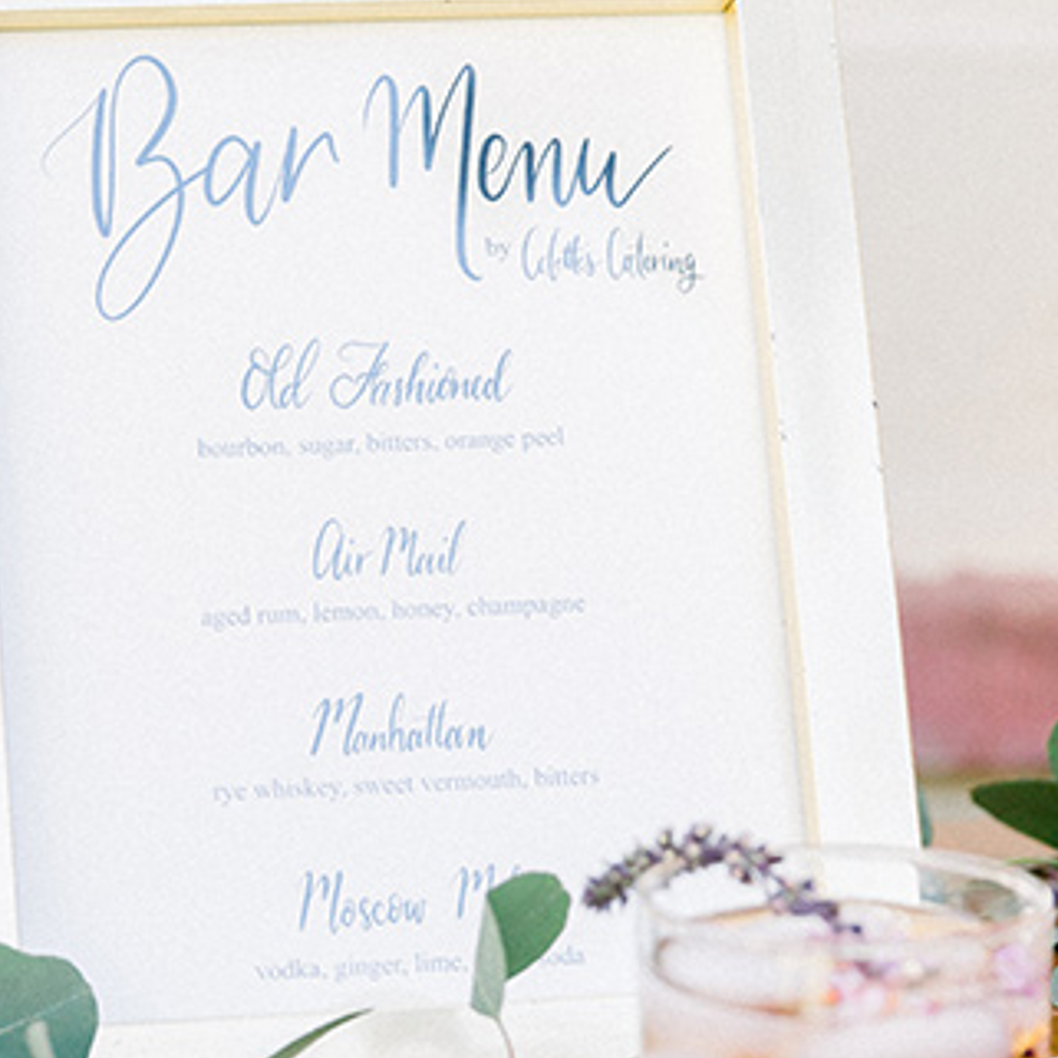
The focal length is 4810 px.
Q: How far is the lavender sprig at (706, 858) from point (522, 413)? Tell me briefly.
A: About 181 mm, straight-line.
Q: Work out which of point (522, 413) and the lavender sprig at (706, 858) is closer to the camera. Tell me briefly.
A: The lavender sprig at (706, 858), I think.
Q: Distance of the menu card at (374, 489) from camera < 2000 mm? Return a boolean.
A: true
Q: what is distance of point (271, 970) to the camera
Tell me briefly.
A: Estimated at 1078 mm.
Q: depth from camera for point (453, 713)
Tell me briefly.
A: Somewhere near 1101 mm.
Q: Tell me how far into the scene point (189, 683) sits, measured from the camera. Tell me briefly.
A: 1089 mm, roughly.
